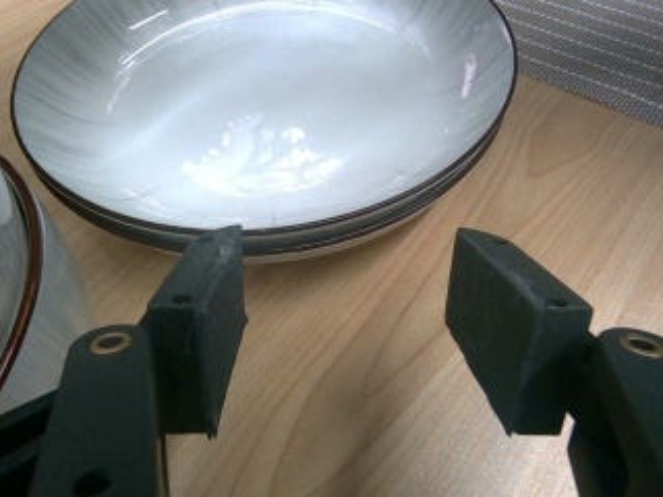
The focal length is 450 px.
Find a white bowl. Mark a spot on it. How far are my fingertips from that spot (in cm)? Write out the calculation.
Where the fingertips would meet: at (345, 279), depth ≈ 11.4 cm
White bowl: at (268, 117), depth ≈ 18.4 cm
Ahead = object depth − fingertip depth = 18.4 − 11.4 = 7.0 cm
Right of the fingertips ≈ -2.5 cm
Down from the fingertips ≈ -6.2 cm
Total distance = √(ahead² + right² + down²) = √(7.0² + (-2.5)² + (-6.2)²) = 9.7 cm
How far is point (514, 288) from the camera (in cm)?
7.4
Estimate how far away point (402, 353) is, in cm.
13.8
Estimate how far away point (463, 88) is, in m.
0.17
